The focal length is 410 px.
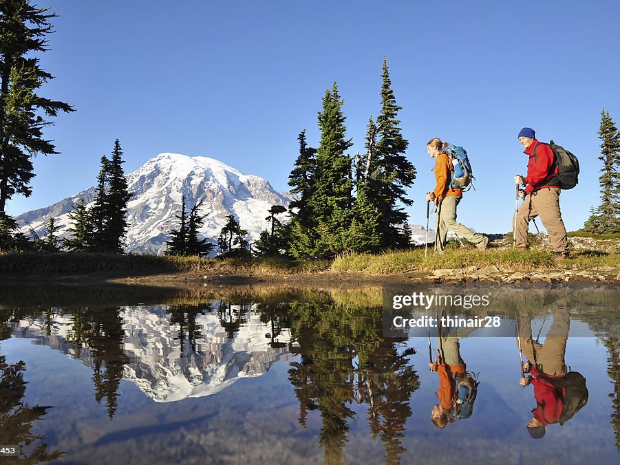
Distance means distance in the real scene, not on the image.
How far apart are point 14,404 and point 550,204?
1132cm

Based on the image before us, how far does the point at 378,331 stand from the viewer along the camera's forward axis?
14.1ft

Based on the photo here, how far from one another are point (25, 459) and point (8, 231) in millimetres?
22275

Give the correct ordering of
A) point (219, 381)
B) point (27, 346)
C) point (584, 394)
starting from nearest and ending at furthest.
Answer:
point (584, 394), point (219, 381), point (27, 346)

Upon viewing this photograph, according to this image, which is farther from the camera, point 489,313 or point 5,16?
point 5,16

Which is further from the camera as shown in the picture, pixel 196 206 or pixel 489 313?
pixel 196 206

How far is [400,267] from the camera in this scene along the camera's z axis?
1272cm

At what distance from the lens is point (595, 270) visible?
10214 millimetres

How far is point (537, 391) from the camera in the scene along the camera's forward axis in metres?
2.31

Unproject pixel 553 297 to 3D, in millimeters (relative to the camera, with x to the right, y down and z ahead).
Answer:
(4262, 1135, 7105)

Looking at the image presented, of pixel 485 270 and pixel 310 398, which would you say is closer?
pixel 310 398

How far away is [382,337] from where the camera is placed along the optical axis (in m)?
4.02

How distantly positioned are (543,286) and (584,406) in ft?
26.1

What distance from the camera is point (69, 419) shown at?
2045mm

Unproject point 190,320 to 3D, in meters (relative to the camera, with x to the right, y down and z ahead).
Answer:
(-1.54, 1.14, 5.28)

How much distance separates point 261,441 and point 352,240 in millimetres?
15798

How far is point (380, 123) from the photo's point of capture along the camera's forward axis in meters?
27.2

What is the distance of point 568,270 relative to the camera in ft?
33.8

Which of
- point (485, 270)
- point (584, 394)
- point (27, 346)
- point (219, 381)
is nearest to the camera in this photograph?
point (584, 394)

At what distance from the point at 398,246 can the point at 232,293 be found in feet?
57.6

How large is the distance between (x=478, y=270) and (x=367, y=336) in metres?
7.89

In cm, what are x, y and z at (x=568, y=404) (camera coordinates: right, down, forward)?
(135, 90, 211)

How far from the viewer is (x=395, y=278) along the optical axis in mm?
12079
